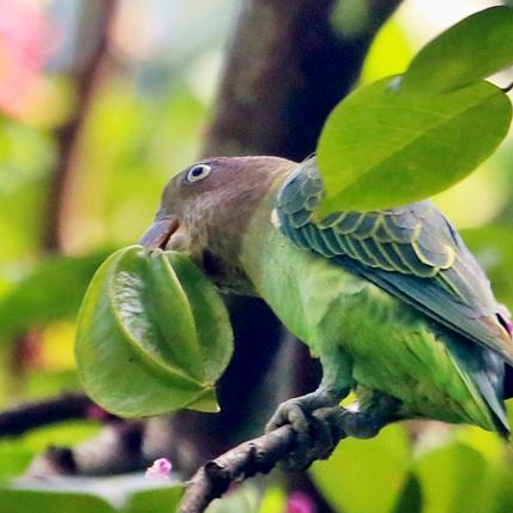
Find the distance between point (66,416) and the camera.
0.800 meters
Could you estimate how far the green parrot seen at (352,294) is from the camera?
0.685 meters
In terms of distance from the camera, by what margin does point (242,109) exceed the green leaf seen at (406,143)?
0.246 meters
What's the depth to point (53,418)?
0.795 meters
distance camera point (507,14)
0.506 meters
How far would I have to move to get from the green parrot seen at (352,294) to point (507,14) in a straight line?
0.200 meters
